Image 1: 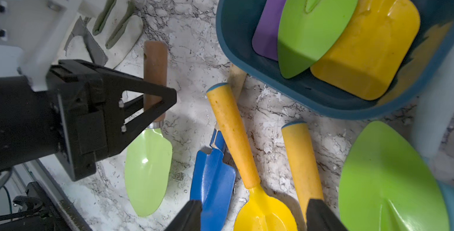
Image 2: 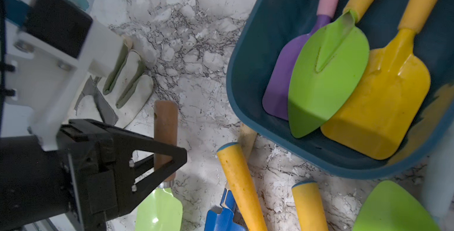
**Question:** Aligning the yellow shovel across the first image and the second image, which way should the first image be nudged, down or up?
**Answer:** down

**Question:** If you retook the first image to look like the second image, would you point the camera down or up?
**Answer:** up

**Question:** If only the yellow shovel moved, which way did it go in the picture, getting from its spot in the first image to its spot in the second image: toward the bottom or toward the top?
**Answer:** toward the bottom

